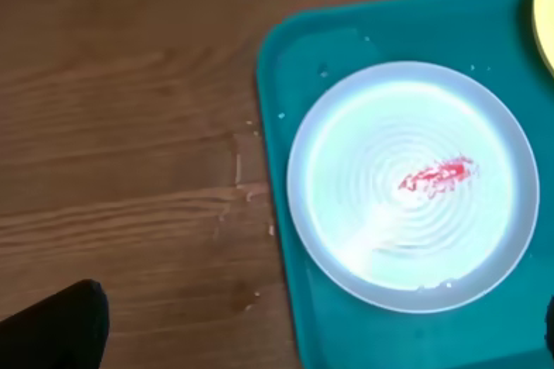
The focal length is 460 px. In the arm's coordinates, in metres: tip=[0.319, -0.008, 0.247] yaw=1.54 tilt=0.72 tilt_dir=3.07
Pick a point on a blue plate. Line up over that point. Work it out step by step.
Blue plate: pixel (412, 186)
Going straight down, the gripper lands at: (313, 279)
Offset right in the image ≈ 0.075 m
Offset up in the image ≈ 0.068 m
Image right, in the arm's axes = (cos(yaw), sin(yaw)) = (cos(1.54), sin(1.54)) = (0.031, 1.000)
Image up, in the arm's axes = (-sin(yaw), cos(yaw)) = (-1.000, 0.031)
Move = offset right * image right + offset up * image up = 0.075 * (0.031, 1.000) + 0.068 * (-1.000, 0.031) = (-0.066, 0.077) m
Target = tip + move = (0.319, -0.008) + (-0.066, 0.077) = (0.253, 0.069) m
Length of the move = sqrt((-0.066)^2 + 0.077^2) = 0.101 m
Lined up to begin with (within 0.02 m)? 0.101 >= 0.02, so no
